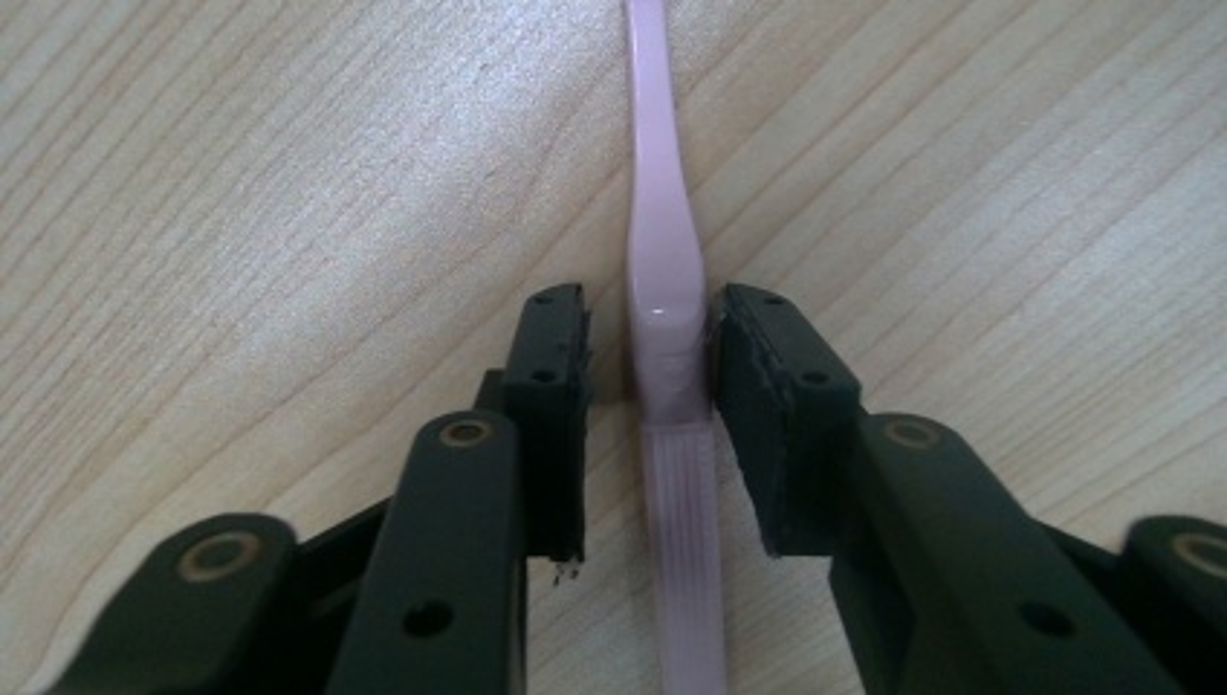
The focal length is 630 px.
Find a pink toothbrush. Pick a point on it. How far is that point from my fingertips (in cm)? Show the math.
Where the fingertips would meet: at (669, 359), depth ~ 11.2 cm
Pink toothbrush: at (667, 253), depth ~ 9.8 cm
Ahead = object depth - fingertip depth = 9.8 - 11.2 = -1.4 cm
Right of the fingertips ~ -0.2 cm
Down from the fingertips ~ -1.7 cm
Straight-line distance = sqrt(ahead**2 + right**2 + down**2) = sqrt((-1.4)**2 + (-0.2)**2 + (-1.7)**2) = 2.2 cm
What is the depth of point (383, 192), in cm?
10.2
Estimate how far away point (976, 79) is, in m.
0.100
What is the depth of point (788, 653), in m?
0.130
